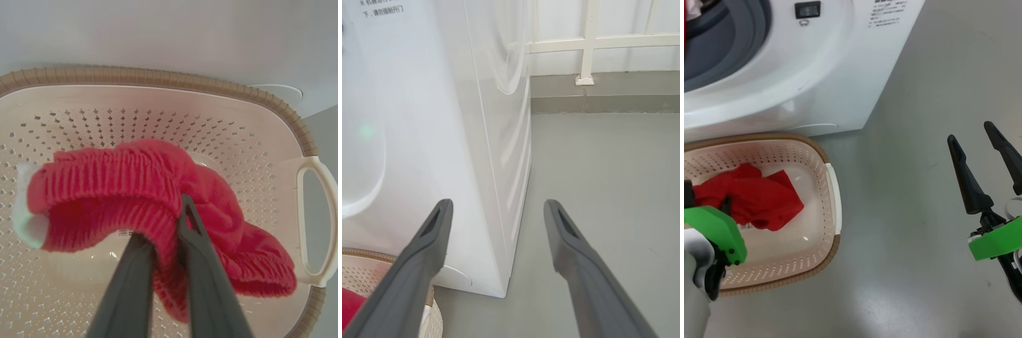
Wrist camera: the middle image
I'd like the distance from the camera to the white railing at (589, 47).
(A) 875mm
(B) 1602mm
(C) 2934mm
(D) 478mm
A
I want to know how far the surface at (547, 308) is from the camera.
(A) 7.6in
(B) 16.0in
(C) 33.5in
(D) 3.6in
B
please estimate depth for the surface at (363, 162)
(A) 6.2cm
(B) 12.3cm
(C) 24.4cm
C
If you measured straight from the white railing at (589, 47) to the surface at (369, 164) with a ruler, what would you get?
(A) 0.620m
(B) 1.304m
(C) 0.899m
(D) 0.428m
C
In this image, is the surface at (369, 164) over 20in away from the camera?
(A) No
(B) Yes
A
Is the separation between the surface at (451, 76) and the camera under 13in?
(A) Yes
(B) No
A
